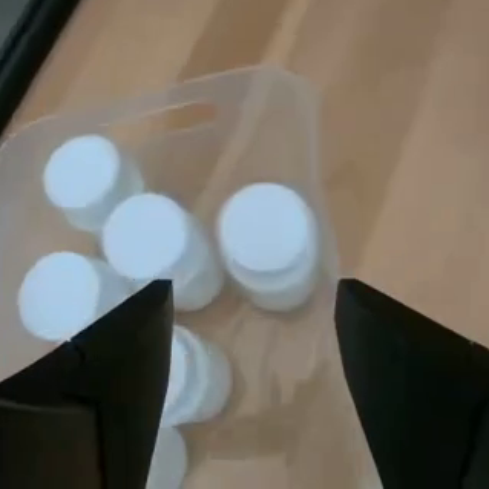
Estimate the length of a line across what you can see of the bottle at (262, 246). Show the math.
Real span: about 3.6 cm
Edges: (221, 249), (317, 244)
Apparent span = sqrt((317 - 221)^2 + (249 - 244)^2) = 96 px
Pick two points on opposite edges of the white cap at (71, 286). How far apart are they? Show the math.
Real span: about 3.9 cm
Edges: (23, 322), (102, 264)
Apparent span = sqrt((102 - 23)^2 + (322 - 264)^2) = 98 px
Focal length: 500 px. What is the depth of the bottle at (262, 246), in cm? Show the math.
Depth = focal length * real span / apparent span = 500 * 3.6 / 96 = 18.8 cm
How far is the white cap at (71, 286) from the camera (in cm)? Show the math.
Depth = focal length * real span / apparent span = 500 * 3.9 / 98 = 19.9 cm
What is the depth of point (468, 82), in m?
0.27
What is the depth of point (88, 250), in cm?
28.3
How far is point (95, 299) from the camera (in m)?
0.19
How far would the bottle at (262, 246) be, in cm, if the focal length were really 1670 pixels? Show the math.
Depth = focal length * real span / apparent span = 1670 * 3.6 / 96 = 62.6 cm
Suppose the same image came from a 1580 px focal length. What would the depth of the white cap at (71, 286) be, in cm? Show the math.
Depth = focal length * real span / apparent span = 1580 * 3.9 / 98 = 62.9 cm
